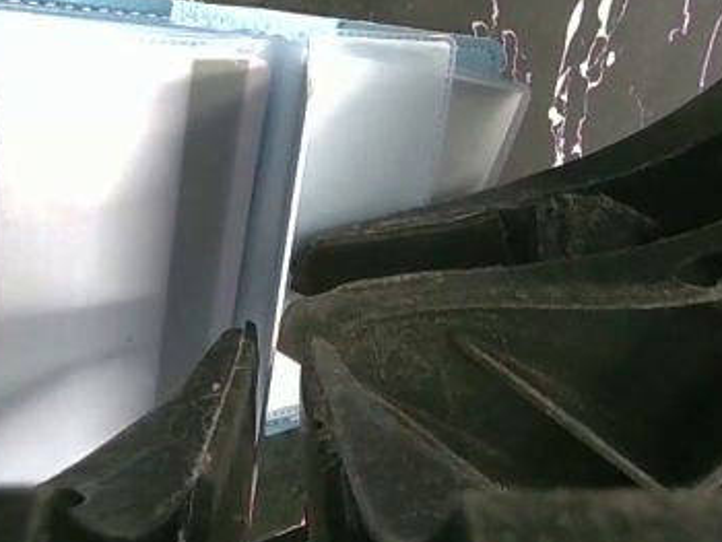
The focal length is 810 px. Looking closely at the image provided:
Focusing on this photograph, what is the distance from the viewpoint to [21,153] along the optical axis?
0.413 feet

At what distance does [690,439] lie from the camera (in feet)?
0.505

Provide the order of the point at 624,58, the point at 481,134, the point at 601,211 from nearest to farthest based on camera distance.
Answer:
the point at 601,211 → the point at 481,134 → the point at 624,58

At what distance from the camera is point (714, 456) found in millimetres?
148

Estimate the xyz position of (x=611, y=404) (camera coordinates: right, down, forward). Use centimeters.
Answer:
(4.7, 2.5, 15.9)

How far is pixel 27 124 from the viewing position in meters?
0.125

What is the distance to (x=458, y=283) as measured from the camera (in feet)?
0.508

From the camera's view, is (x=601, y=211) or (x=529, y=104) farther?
(x=529, y=104)

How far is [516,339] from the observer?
158mm

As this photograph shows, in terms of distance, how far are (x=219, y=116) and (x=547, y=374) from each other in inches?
3.13

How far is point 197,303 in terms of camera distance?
0.164 meters

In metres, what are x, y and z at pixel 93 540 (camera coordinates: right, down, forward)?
(-0.014, 0.014, 0.041)

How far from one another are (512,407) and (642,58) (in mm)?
153

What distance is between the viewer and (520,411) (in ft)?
0.540

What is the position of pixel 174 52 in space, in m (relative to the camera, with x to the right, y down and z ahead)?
(-0.033, -0.038, 0.138)

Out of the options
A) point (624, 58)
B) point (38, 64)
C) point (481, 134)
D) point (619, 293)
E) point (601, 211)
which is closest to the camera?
point (38, 64)

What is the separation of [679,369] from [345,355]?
0.062 m

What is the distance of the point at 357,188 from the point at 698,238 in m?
0.075

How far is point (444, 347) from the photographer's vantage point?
0.161 meters

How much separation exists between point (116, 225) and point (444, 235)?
0.229 ft

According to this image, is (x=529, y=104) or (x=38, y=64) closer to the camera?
(x=38, y=64)

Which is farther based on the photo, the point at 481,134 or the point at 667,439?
the point at 481,134

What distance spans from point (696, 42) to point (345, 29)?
16.7 centimetres
